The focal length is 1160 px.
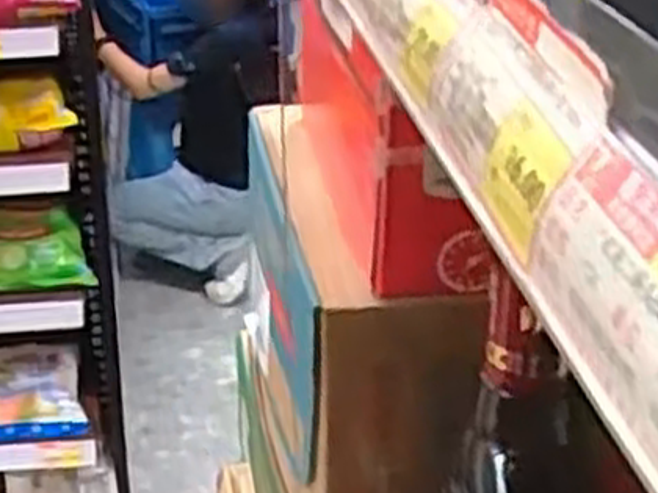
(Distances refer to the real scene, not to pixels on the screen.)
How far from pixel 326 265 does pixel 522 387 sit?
0.183 metres

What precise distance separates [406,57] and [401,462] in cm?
29.0

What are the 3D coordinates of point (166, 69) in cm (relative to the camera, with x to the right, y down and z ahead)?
(-38.6, -42.4, 275.1)

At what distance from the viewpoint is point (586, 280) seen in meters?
0.184

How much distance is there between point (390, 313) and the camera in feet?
1.621

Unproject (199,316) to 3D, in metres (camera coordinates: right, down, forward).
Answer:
(-0.320, 0.175, 2.885)

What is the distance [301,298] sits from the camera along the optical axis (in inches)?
19.95

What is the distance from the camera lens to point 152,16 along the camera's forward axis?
2.796 m

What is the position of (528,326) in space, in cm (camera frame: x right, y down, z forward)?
(6.5, 2.6, 40.2)

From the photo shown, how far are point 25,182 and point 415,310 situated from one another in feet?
3.785

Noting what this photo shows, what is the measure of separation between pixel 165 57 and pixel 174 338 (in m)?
0.695

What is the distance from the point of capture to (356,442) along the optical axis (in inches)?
21.05

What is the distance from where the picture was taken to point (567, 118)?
8.10 inches

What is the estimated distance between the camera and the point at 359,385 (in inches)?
20.44

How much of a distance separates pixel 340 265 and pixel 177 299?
7.942 ft

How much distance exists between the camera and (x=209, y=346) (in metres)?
2.706

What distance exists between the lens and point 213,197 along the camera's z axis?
2858 millimetres

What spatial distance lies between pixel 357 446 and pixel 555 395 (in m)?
0.146
